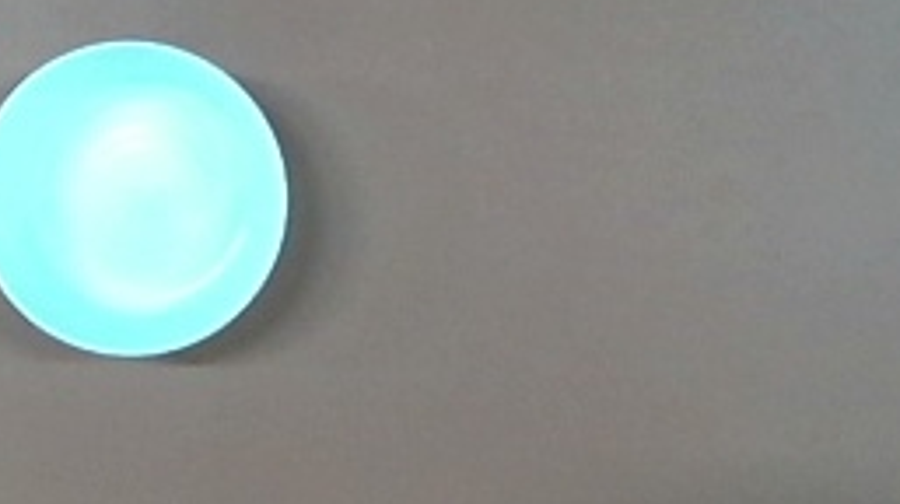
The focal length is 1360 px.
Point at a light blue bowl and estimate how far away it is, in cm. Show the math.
Location: (127, 197)
Edges: (129, 43), (129, 355)
Span in pixels = 355 - 43 = 312 px
Real span ≈ 12.1 cm
Depth = focal length × real span / span in pixels = 1360 × 12.1 / 312 = 52.7 cm
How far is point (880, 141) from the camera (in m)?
0.546
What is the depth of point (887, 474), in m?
0.555
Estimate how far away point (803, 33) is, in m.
0.544
